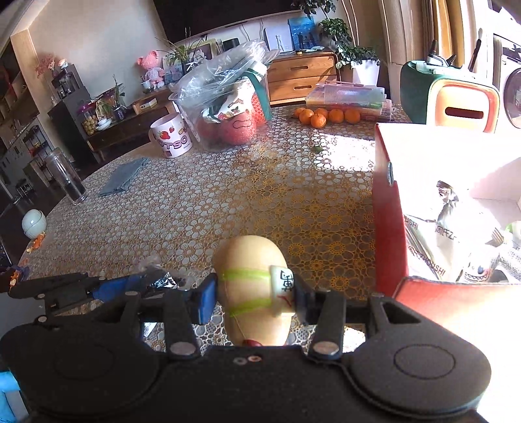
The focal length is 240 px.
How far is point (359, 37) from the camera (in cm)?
121.8
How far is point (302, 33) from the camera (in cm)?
140.9
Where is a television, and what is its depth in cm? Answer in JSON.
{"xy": [183, 19], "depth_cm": 136.5}
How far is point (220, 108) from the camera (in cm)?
45.6
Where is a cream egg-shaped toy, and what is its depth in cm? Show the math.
Location: (256, 291)
Endpoints: (217, 296), (293, 286)
Apparent size = √((293 − 217)² + (296 − 286)²) = 77 px
Actual size ≈ 3.8 cm
Distance from the camera = focal length × actual size ÷ apparent size = 240 × 3.8 ÷ 77 = 11.8 cm
